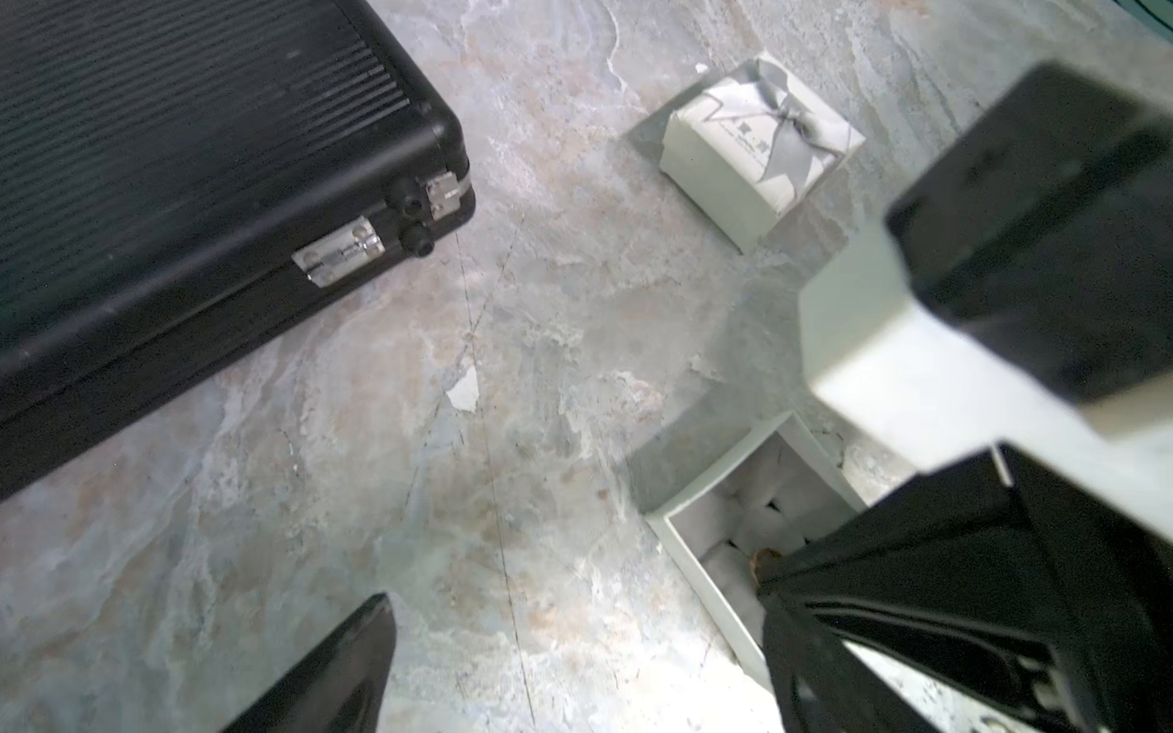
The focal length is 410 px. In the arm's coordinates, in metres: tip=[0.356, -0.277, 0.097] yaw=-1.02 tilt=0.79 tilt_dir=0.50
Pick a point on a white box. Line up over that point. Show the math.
White box: at (755, 138)
Where the gripper would land: (569, 564)
Error right in the picture ≈ 0.090 m
Error up in the picture ≈ 0.187 m
Picture right, in the arm's axes = (cos(yaw), sin(yaw)) = (cos(-1.02), sin(-1.02)) = (0.523, -0.852)
Picture up, in the arm's axes = (-sin(yaw), cos(yaw)) = (0.852, 0.523)
Move = error right × picture right + error up × picture up = 0.090 × (0.523, -0.852) + 0.187 × (0.852, 0.523) = (0.206, 0.021) m
New position = tip + move = (0.356, -0.277) + (0.206, 0.021) = (0.562, -0.256) m
Length of the move = √(0.206² + 0.021²) = 0.207 m
Lined up already (within 0.02 m)? 0.207 ≥ 0.02, so no
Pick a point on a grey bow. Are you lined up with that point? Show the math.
Grey bow: at (763, 95)
Where the gripper would land: (569, 564)
Error right in the picture ≈ 0.097 m
Error up in the picture ≈ 0.211 m
Picture right, in the arm's axes = (cos(yaw), sin(yaw)) = (cos(-1.02), sin(-1.02)) = (0.523, -0.852)
Picture up, in the arm's axes = (-sin(yaw), cos(yaw)) = (0.852, 0.523)
Move = error right × picture right + error up × picture up = 0.097 × (0.523, -0.852) + 0.211 × (0.852, 0.523) = (0.231, 0.028) m
New position = tip + move = (0.356, -0.277) + (0.231, 0.028) = (0.587, -0.249) m
Length of the move = √(0.231² + 0.028²) = 0.233 m
Lined up (within 0.02 m)? 0.233 ≥ 0.02, so no
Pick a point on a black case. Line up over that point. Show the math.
Black case: at (209, 133)
Where the gripper would land: (569, 564)
Error right in the picture ≈ -0.140 m
Error up in the picture ≈ 0.149 m
Picture right, in the arm's axes = (cos(yaw), sin(yaw)) = (cos(-1.02), sin(-1.02)) = (0.523, -0.852)
Picture up, in the arm's axes = (-sin(yaw), cos(yaw)) = (0.852, 0.523)
Move = error right × picture right + error up × picture up = -0.140 × (0.523, -0.852) + 0.149 × (0.852, 0.523) = (0.054, 0.197) m
New position = tip + move = (0.356, -0.277) + (0.054, 0.197) = (0.410, -0.080) m
Length of the move = √(0.054² + 0.197²) = 0.204 m
Lined up already (within 0.02 m)? 0.204 ≥ 0.02, so no
